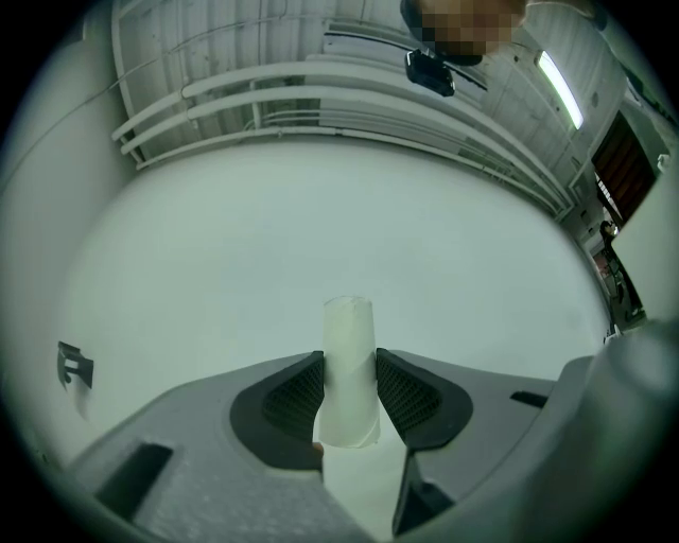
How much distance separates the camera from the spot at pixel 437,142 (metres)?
The camera is 0.996 m from the spot at pixel 437,142.
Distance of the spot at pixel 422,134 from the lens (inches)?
Estimated at 37.4 in.
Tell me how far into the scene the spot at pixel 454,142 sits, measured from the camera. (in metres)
The camera is 0.971 m from the spot at pixel 454,142.
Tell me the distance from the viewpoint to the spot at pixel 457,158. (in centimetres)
Maybe 97.7 cm.
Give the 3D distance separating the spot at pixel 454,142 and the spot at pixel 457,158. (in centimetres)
Best guess: 17.4 cm.
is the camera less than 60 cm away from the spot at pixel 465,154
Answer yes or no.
no
